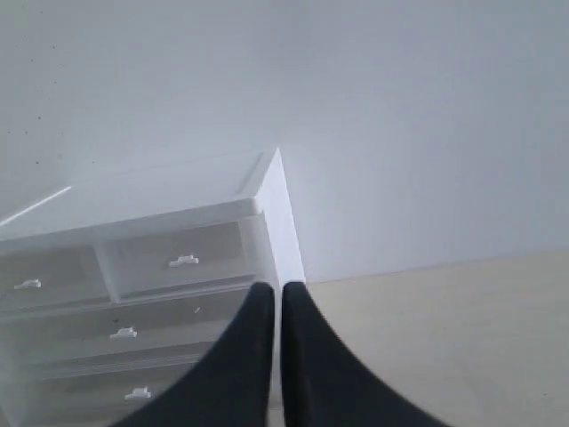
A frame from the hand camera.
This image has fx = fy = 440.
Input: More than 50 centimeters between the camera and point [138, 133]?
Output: Yes.
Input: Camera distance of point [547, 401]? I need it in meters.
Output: Approximately 0.410 meters.
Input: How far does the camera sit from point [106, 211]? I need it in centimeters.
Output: Approximately 48.8 centimeters.
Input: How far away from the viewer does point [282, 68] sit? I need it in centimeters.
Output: Approximately 60.8 centimeters.
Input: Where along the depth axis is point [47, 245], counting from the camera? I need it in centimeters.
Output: Approximately 45.5 centimeters.
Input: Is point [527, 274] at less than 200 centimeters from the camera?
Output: Yes.
